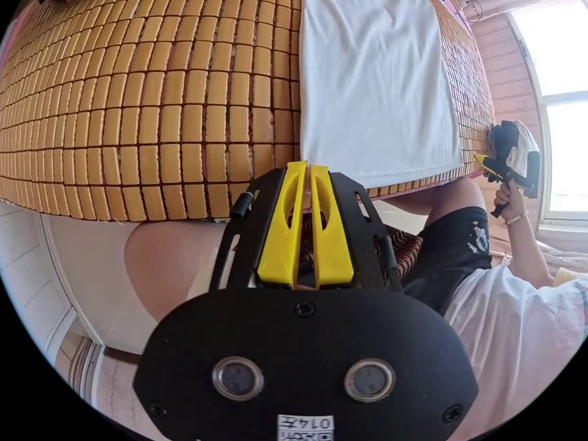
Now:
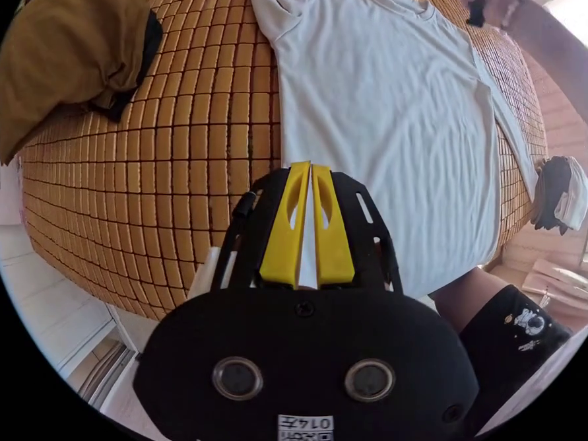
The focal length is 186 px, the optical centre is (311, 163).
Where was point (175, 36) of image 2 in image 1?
out of view
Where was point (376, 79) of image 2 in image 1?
[362, 3]
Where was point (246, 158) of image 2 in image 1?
[273, 20]
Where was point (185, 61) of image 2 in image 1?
out of view
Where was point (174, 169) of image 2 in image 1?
[205, 20]
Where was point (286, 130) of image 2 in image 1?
[304, 10]
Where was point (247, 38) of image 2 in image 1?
out of view
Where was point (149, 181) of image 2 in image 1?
[173, 30]
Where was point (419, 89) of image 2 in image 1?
[391, 19]
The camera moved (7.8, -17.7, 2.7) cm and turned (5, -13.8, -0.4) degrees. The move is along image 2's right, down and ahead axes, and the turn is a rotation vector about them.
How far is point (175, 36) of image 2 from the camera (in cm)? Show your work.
Match in image 1: out of view, so can't triangulate
Depth by eye ≈ 20.4 cm
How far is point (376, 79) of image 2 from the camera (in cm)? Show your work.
Match in image 1: (362, 3)
Lens distortion: too large to triangulate
Depth by eye ≈ 25.8 cm
